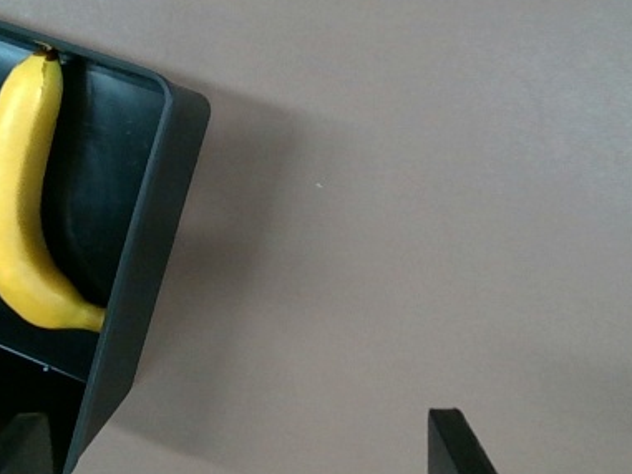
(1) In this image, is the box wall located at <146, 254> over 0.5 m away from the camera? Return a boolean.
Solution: false
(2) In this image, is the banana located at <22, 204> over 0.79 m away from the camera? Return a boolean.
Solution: false
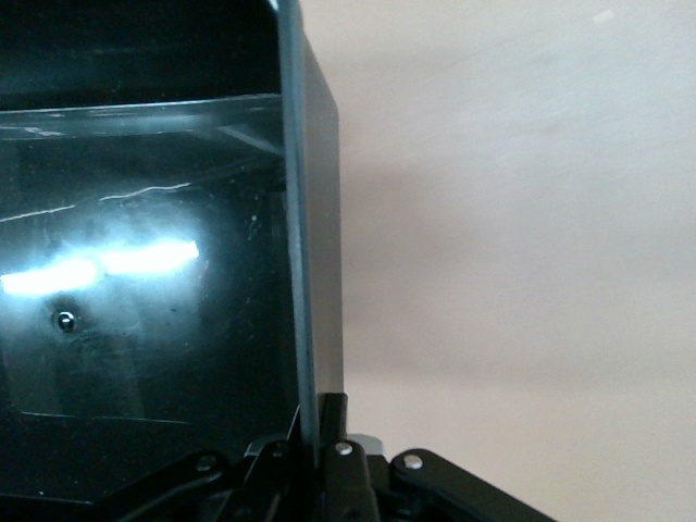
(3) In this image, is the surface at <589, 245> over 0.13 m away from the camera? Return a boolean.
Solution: true
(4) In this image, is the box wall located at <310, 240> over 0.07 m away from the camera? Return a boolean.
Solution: true
